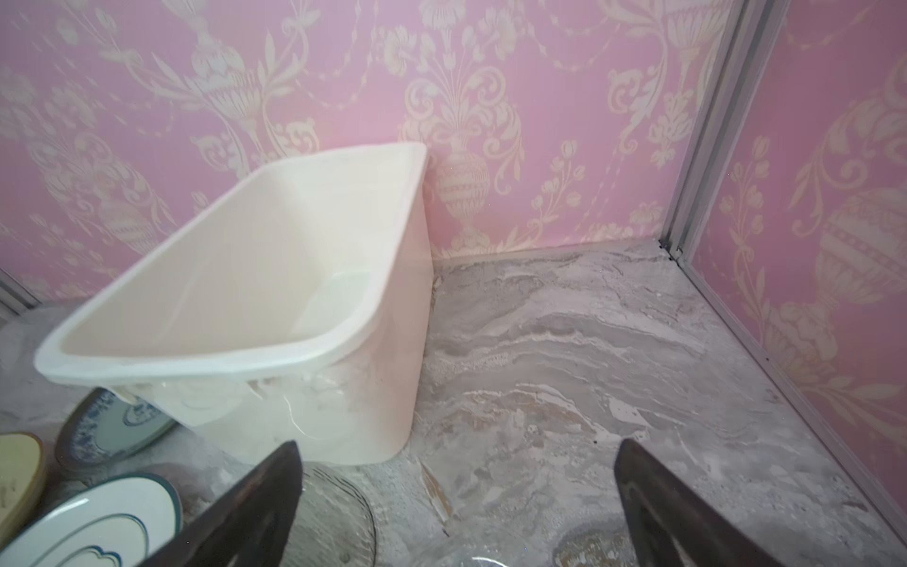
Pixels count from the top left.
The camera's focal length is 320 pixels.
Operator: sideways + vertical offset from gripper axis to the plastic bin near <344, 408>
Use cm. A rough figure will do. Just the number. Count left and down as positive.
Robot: (8, 9)
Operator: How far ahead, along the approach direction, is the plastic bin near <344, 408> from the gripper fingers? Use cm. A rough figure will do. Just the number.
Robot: 10
